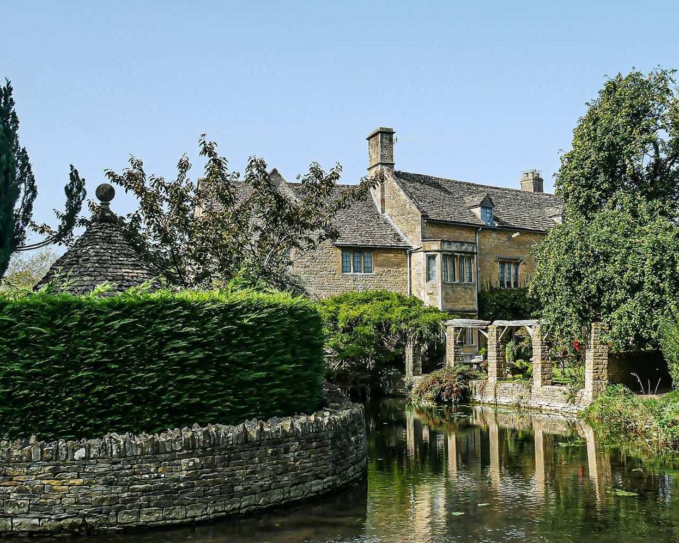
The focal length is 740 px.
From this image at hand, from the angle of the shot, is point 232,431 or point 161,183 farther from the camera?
point 161,183

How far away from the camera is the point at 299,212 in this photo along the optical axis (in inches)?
985

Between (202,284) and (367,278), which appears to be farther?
(367,278)

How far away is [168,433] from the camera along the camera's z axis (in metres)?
12.6

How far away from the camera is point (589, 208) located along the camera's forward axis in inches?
1147

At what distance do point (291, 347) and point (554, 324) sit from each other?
16.9 metres

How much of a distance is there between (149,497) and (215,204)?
17.0 meters

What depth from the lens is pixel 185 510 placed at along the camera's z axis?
12.4 m

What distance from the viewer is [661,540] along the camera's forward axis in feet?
35.8

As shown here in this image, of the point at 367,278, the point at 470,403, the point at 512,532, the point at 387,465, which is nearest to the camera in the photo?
the point at 512,532

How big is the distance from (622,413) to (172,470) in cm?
1524

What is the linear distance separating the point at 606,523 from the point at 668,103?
21.1 m

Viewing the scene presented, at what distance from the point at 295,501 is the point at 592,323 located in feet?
56.5

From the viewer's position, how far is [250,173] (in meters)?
25.0

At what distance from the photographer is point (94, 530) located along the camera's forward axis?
1198 centimetres

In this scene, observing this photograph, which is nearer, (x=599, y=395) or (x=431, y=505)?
(x=431, y=505)

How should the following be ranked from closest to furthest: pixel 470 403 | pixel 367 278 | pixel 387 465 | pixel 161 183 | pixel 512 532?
pixel 512 532 → pixel 387 465 → pixel 161 183 → pixel 470 403 → pixel 367 278

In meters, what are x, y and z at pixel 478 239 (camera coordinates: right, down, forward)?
(8.13, -1.84, 42.36)

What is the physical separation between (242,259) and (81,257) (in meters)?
8.57

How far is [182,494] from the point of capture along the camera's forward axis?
12389mm

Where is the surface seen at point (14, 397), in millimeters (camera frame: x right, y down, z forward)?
(-5226, 2032, 12409)

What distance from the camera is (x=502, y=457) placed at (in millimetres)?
18446

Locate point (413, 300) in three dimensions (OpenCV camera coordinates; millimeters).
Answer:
(3681, 1447, 36074)
